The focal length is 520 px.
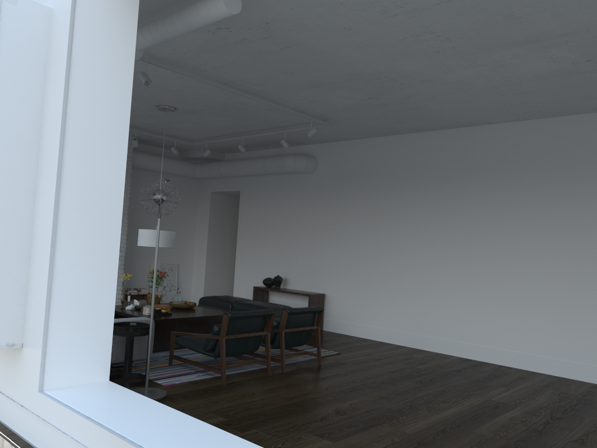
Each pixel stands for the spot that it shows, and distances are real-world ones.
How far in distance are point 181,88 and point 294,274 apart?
4.12 m

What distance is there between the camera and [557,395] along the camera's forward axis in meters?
5.40

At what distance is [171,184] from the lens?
7.17 m

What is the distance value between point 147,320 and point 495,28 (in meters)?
4.20

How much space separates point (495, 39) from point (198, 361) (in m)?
4.43

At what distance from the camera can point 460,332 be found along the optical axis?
23.5 ft

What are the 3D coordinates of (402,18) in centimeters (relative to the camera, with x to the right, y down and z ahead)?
(83, -163, 410)

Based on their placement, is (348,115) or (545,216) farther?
(348,115)

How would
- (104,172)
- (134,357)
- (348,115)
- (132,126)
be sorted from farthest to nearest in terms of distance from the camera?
(132,126), (348,115), (134,357), (104,172)

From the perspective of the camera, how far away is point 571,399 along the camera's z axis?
525 centimetres

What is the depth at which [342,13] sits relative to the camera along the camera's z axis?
161 inches

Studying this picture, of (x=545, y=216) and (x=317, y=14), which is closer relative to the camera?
(x=317, y=14)

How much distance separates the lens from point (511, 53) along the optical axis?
4658 millimetres

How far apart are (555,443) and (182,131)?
7.10 m

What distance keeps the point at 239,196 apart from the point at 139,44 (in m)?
7.61

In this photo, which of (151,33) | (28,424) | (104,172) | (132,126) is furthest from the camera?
(132,126)

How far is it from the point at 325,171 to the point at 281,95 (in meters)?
2.76

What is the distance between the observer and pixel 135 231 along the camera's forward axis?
33.5 feet

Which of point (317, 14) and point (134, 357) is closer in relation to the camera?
point (317, 14)

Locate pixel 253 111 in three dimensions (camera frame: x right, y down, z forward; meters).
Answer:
(-0.63, -1.57, 7.21)

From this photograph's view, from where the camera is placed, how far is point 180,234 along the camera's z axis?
10988 mm

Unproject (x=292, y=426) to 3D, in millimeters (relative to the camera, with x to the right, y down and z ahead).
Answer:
(-42, 1545, 3955)

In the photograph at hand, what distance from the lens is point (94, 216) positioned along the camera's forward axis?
2.68 metres
